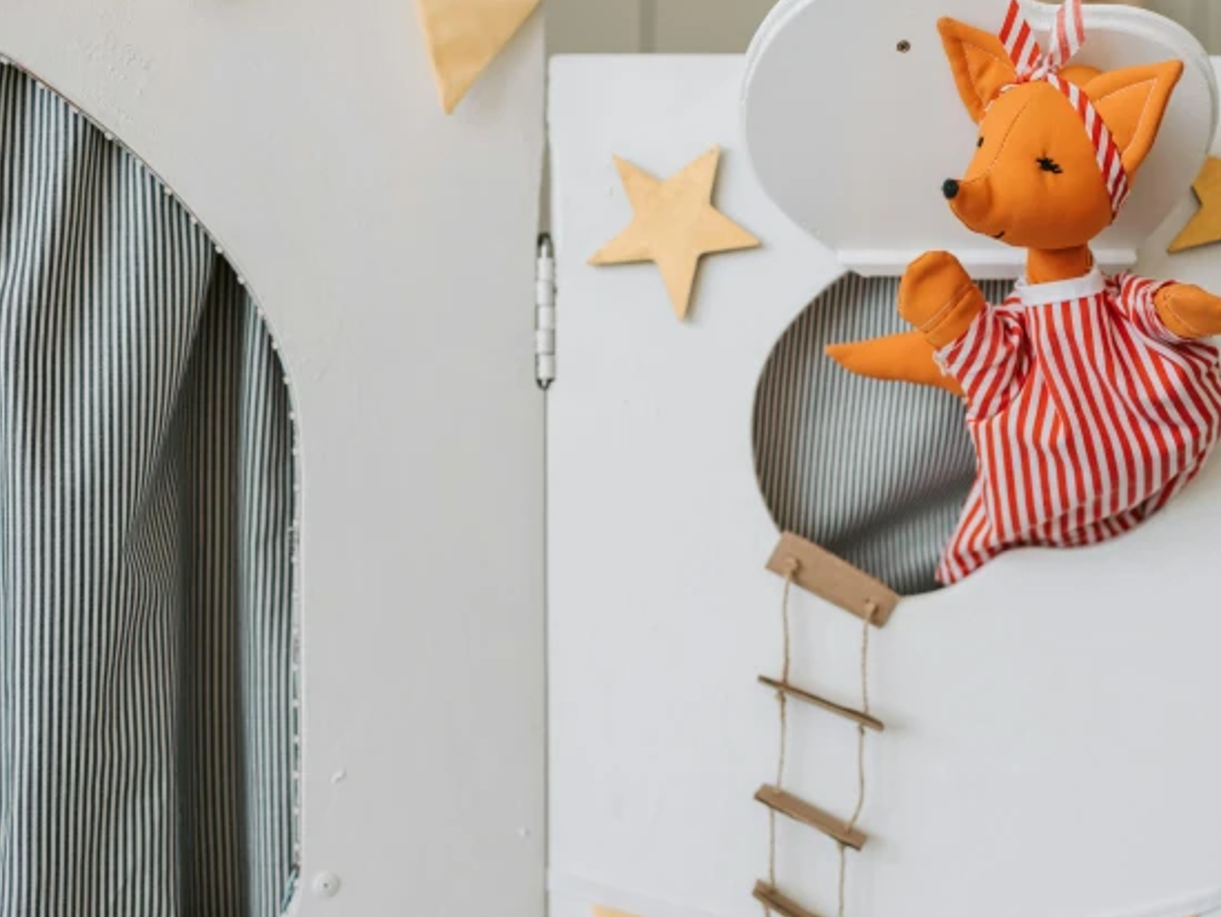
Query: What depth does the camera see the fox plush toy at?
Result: Maybe 33.3 inches.
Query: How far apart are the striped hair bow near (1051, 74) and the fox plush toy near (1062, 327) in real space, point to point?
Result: I'd say 4.8 inches.
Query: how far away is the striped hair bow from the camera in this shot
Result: The camera is 31.9 inches from the striped hair bow.
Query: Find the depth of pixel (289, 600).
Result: About 34.9 inches from the camera.
